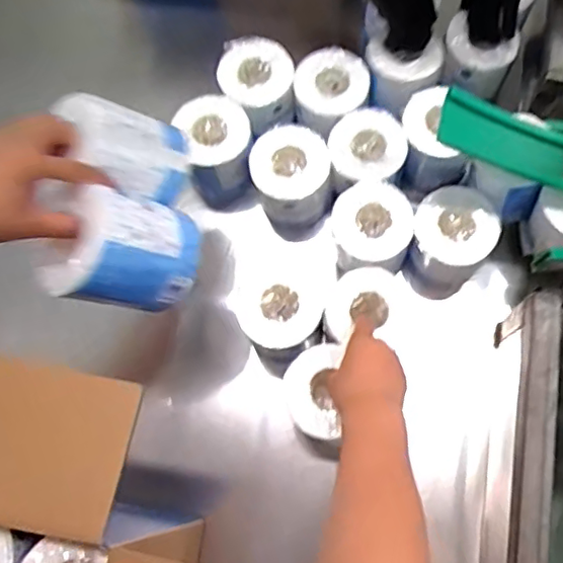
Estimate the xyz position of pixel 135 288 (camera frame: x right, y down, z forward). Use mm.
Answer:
(-126, 4, 536)

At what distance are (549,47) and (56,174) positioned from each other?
23.16 inches

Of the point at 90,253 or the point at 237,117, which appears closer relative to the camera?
the point at 90,253

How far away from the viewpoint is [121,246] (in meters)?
0.516

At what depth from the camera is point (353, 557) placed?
35.9 cm

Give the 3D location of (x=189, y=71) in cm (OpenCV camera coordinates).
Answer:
(-17.4, -40.4, 112.3)

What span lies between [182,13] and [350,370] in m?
0.709

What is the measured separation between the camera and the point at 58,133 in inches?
20.83

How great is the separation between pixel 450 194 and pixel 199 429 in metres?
0.419

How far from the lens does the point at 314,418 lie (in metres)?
0.644

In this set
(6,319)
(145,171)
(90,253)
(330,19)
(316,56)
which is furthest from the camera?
(330,19)

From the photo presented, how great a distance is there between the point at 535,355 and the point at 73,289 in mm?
435

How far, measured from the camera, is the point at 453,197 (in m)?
0.684

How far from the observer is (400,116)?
73.2 cm

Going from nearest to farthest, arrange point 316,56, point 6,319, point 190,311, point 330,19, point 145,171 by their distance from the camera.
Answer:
point 145,171
point 316,56
point 6,319
point 190,311
point 330,19

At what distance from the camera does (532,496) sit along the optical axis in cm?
55.7

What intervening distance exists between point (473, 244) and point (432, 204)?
6.7 centimetres

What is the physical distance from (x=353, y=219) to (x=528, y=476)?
12.84 inches

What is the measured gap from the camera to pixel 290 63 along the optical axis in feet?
2.456

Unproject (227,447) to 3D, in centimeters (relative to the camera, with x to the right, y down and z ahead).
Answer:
(-6.3, 19.8, 75.8)

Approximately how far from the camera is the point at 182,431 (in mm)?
764

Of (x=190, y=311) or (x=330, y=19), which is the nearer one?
(x=190, y=311)

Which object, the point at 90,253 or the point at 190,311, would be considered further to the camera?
the point at 190,311
